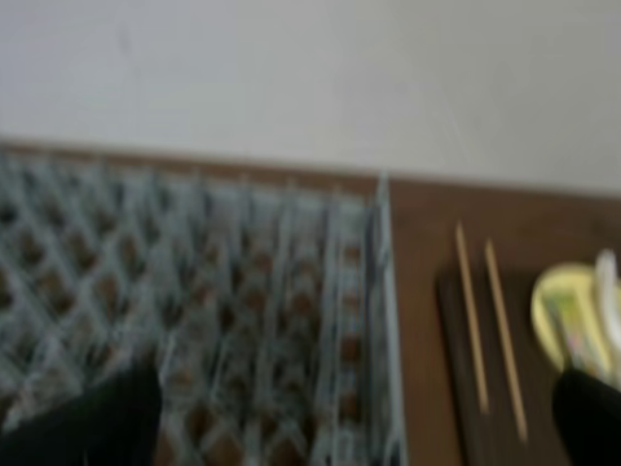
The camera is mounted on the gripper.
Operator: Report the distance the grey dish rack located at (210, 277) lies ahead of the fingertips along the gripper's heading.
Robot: approx. 33 centimetres
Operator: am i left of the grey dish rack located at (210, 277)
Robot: no
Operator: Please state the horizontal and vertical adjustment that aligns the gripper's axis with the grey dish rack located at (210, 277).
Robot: left by 17 centimetres, down by 18 centimetres
